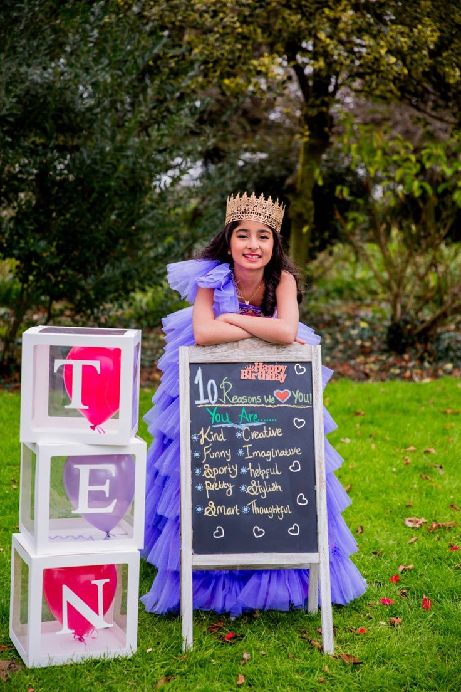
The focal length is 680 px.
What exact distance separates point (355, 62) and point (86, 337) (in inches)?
237

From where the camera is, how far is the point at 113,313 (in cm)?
955

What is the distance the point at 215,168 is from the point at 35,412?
5330mm

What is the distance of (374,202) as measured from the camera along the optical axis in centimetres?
870

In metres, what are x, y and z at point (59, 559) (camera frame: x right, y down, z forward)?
(-0.68, 0.85, 2.72)

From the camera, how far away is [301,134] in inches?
321

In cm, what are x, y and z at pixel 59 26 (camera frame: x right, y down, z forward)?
(-160, -299, 639)

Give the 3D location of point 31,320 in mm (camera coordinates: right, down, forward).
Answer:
(-2387, -304, 8180)

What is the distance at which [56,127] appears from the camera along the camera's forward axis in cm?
668

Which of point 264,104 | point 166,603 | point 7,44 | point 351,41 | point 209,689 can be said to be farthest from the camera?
point 264,104

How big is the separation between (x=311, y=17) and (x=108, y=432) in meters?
5.53

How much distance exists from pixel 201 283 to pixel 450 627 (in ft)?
6.42

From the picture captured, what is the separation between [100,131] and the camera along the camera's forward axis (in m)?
6.45

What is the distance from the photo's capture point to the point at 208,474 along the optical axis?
3025 millimetres

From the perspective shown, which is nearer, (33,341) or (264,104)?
(33,341)

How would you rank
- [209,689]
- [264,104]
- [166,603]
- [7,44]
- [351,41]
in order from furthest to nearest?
[264,104] → [351,41] → [7,44] → [166,603] → [209,689]

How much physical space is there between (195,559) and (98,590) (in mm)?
420

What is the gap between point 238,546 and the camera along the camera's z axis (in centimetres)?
299

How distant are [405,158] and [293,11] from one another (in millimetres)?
2456

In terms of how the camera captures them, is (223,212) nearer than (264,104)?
Yes

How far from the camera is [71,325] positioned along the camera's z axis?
7867 mm

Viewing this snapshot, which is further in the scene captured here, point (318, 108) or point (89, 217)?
point (318, 108)

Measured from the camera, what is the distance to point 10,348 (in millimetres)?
7484
